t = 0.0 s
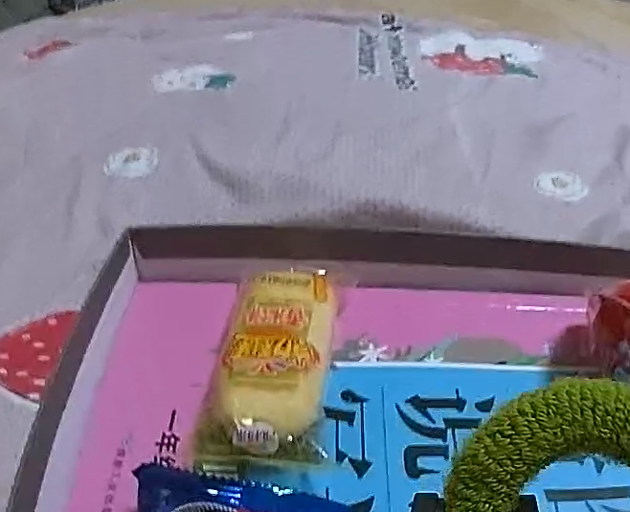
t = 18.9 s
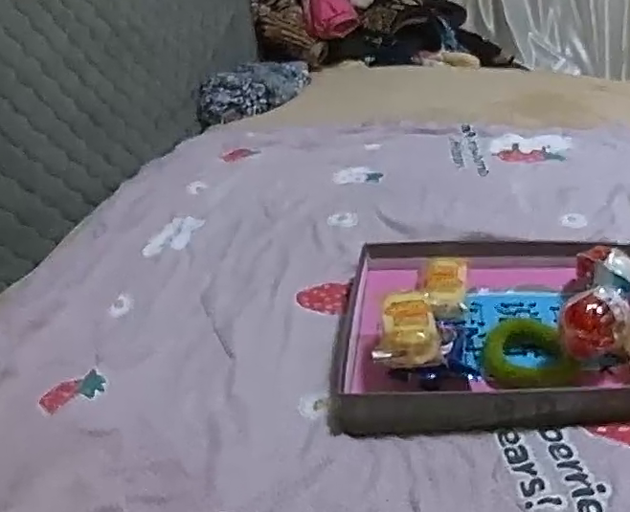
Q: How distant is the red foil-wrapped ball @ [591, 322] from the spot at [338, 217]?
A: The distance of the spot at [338, 217] from the red foil-wrapped ball @ [591, 322] is about 37.9 centimeters.
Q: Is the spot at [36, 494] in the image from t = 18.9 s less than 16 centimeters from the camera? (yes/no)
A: no
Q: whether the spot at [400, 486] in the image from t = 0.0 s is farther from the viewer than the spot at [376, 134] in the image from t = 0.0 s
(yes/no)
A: no
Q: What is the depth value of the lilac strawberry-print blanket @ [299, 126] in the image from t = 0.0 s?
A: Measured from the camera, the lilac strawberry-print blanket @ [299, 126] in the image from t = 0.0 s is 40.8 centimeters away.
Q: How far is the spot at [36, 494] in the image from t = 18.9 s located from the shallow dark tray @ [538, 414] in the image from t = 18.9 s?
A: The actual distance between the spot at [36, 494] in the image from t = 18.9 s and the shallow dark tray @ [538, 414] in the image from t = 18.9 s is close to 37.0 centimeters.
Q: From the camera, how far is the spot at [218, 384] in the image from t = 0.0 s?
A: Relative to the camera, the spot at [218, 384] in the image from t = 0.0 s sits at a depth of 20.4 centimeters.
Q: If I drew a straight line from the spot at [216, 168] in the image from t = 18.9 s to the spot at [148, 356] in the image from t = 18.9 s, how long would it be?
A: The 3D distance between the spot at [216, 168] in the image from t = 18.9 s and the spot at [148, 356] in the image from t = 18.9 s comes to 46.6 centimeters.
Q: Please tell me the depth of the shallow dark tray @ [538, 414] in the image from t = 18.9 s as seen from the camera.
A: The camera is separated from the shallow dark tray @ [538, 414] in the image from t = 18.9 s by 38.6 centimeters.
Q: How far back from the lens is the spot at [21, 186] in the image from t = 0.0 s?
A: The spot at [21, 186] in the image from t = 0.0 s has a depth from the camera of 35.3 centimeters.
